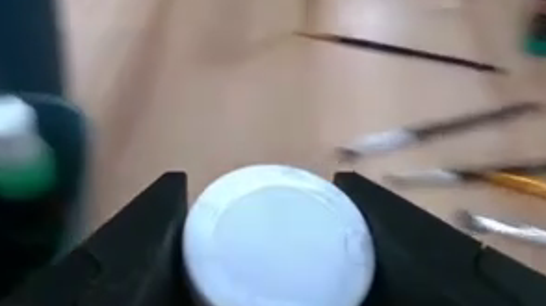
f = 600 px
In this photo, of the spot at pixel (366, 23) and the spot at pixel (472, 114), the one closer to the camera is the spot at pixel (472, 114).
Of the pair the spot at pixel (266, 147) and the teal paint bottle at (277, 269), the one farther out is the spot at pixel (266, 147).
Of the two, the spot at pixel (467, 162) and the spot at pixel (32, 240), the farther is the spot at pixel (467, 162).
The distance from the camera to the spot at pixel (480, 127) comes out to 41.8 cm.
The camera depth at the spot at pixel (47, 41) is 37.3 cm.
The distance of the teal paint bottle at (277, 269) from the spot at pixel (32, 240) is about 24.3 cm.
